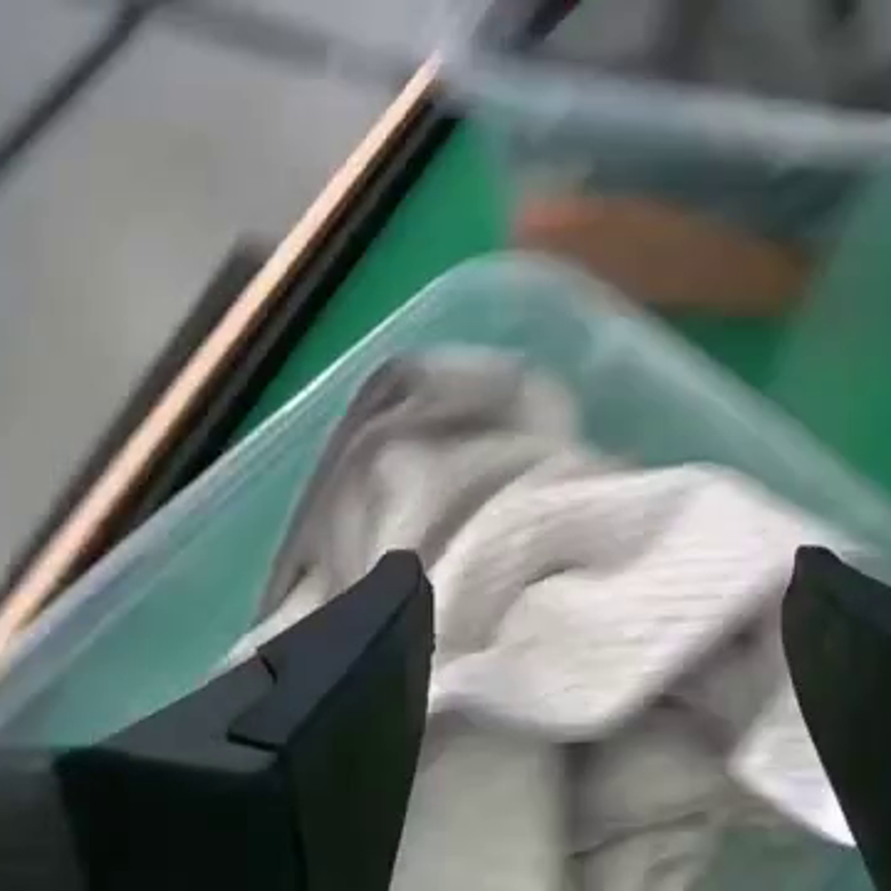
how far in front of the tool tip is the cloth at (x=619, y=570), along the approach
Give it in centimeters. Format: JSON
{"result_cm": 9.3}
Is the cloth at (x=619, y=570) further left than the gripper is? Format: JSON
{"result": false}
